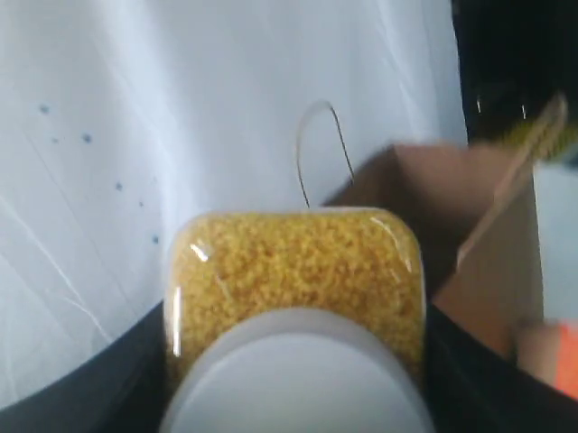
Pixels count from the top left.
From where the picture was taken, pixel <402, 396> is about 0.07 m away.
The segment joining the white cap near <298, 383> and pixel <211, 100> has a length of 0.62 m.
Pixel <107, 103> and pixel <371, 324> sit about 0.58 m from each other.
